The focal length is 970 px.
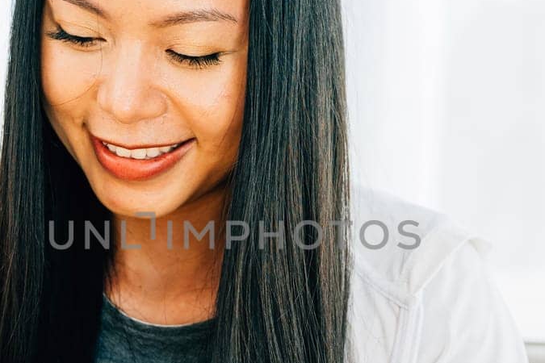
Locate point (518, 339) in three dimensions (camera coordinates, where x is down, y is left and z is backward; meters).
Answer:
(0.15, -0.23, -0.91)

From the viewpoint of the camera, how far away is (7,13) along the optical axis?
199 cm

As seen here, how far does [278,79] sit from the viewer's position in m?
0.84

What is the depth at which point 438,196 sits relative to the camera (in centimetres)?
178

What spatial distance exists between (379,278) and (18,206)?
348 millimetres

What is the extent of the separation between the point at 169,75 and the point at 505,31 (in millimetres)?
1079

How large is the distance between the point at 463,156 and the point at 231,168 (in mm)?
929

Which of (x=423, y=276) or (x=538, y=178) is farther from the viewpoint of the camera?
(x=538, y=178)

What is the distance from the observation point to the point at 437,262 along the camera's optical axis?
915 millimetres

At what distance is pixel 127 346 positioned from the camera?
0.95 m

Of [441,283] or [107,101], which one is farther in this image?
[441,283]

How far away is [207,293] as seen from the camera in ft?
3.22

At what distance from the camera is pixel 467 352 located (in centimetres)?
89

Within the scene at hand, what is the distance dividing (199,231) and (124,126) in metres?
0.23

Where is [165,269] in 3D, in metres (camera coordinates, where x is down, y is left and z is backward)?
(0.09, 0.11, -1.00)

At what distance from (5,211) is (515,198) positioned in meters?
1.07

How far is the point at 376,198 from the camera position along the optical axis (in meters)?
1.06

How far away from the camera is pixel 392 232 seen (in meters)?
0.99

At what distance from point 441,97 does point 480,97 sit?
7cm

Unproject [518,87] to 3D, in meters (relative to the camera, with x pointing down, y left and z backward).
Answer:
(-0.16, -0.43, -1.73)

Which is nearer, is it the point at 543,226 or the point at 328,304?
the point at 328,304

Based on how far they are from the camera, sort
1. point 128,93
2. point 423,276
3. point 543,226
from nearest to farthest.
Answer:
point 128,93 < point 423,276 < point 543,226

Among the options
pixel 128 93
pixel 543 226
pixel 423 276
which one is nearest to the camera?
pixel 128 93
